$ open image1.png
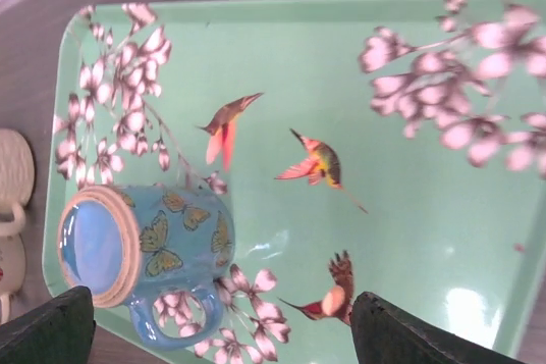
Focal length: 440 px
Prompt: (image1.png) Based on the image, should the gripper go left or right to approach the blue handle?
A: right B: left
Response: B: left

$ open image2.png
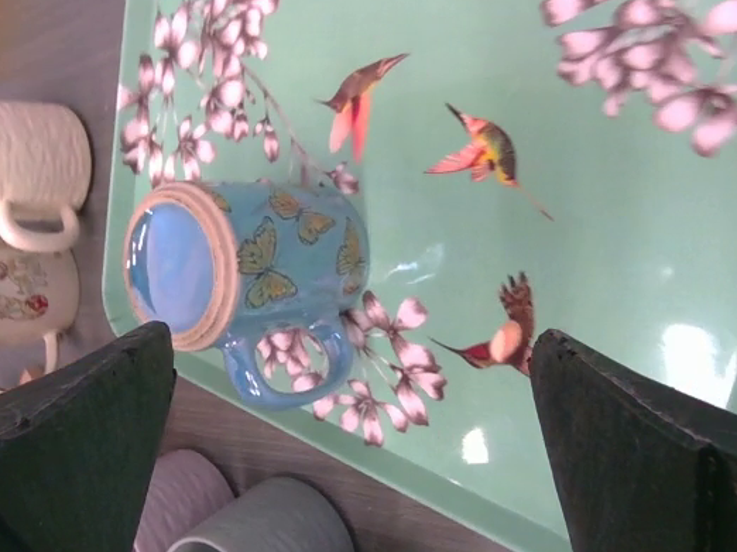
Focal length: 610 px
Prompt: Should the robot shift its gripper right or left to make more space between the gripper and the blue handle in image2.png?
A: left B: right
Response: B: right

